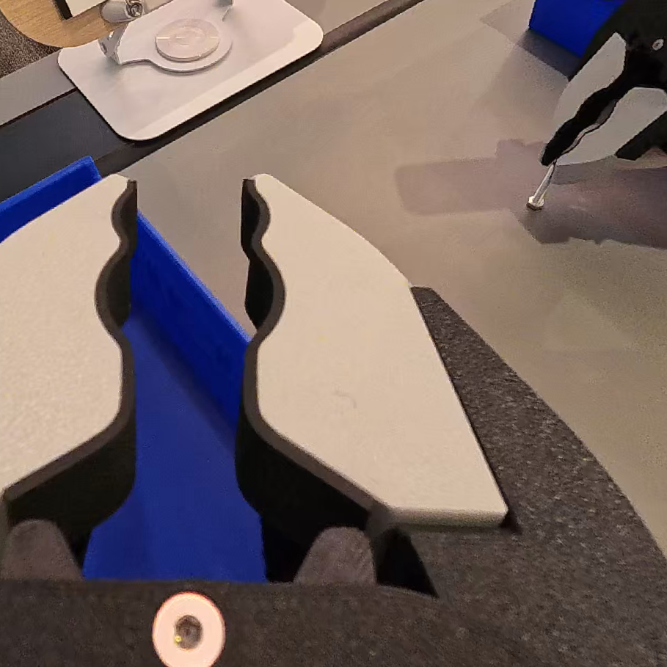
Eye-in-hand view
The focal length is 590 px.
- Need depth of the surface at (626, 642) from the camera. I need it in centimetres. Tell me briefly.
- The depth of the surface at (626, 642) is 6.7 centimetres.
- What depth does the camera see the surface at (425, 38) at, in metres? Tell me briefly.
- The surface at (425, 38) is at a depth of 0.542 metres.
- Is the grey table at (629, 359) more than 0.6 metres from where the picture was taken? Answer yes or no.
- no
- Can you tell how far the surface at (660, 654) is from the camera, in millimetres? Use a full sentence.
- The estimated depth of the surface at (660, 654) from the camera is 67 millimetres.
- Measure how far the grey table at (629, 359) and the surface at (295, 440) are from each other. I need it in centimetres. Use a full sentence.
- Measured in 3D, the distance from the grey table at (629, 359) to the surface at (295, 440) is 39.2 centimetres.
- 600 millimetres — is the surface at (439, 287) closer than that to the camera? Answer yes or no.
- yes
